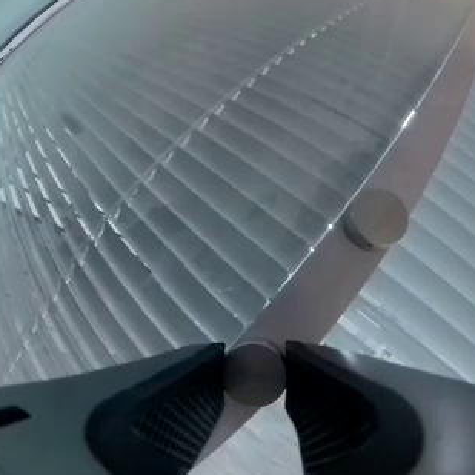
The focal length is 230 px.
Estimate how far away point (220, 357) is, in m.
0.096
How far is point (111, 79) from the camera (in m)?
0.259
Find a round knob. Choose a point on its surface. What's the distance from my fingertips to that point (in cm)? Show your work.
Where the fingertips would meet: pixel (237, 342), depth ≈ 10.7 cm
Round knob: pixel (377, 219), depth ≈ 10.8 cm
Ahead = object depth − fingertip depth = 10.8 − 10.7 = 0.1 cm
Right of the fingertips ≈ 7.0 cm
Down from the fingertips ≈ -6.0 cm
Distance = √(ahead² + right² + down²) = √(0.1² + 7.0² + (-6.0)²) = 9.2 cm
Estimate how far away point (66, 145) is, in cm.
23.2
